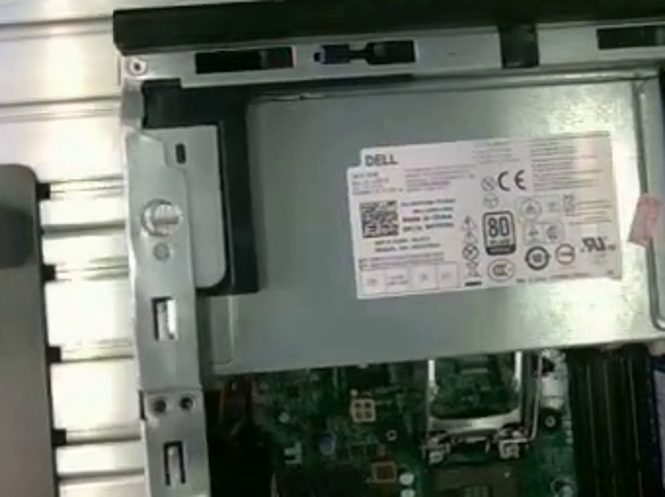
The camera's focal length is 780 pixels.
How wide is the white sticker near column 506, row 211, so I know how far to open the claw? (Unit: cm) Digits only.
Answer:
4
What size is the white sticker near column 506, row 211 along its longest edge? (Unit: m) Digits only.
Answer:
0.08
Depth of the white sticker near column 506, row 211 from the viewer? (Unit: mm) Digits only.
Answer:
221
